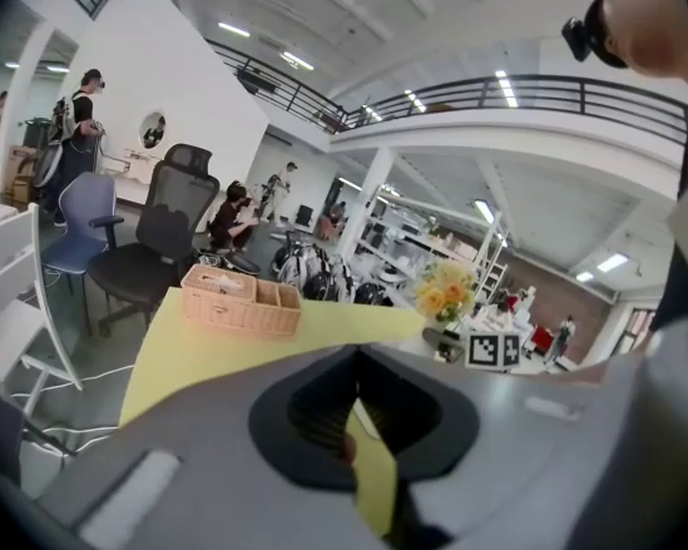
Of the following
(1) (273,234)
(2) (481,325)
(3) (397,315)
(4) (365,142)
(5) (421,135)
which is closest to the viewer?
(3) (397,315)

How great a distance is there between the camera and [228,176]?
8.400ft

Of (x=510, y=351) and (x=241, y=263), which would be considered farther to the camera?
(x=241, y=263)

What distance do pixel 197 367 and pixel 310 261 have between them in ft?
7.06

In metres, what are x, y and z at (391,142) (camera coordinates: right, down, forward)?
(0.771, -2.174, 2.604)

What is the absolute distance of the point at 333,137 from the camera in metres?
4.12

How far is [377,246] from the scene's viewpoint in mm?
2901

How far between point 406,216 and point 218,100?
330.7 centimetres

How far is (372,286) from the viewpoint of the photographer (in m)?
2.31

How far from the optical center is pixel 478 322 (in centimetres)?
247.3

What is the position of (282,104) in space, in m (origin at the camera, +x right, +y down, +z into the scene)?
(-1.629, -4.263, 3.591)

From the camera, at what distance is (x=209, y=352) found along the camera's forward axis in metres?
0.38

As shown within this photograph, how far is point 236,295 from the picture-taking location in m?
0.44

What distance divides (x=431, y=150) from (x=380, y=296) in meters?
2.15

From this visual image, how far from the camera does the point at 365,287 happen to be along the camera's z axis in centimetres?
230.5

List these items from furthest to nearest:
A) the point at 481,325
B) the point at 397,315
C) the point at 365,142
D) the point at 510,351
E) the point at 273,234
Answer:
1. the point at 273,234
2. the point at 365,142
3. the point at 481,325
4. the point at 397,315
5. the point at 510,351

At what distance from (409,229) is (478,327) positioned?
6.092 feet

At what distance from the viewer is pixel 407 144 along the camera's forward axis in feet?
7.68

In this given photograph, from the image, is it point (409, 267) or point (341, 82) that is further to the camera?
point (341, 82)

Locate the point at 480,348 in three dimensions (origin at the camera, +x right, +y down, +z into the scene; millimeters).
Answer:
(238, 137, 282)

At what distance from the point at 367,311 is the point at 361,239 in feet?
8.06

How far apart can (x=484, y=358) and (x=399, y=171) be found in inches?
184.44
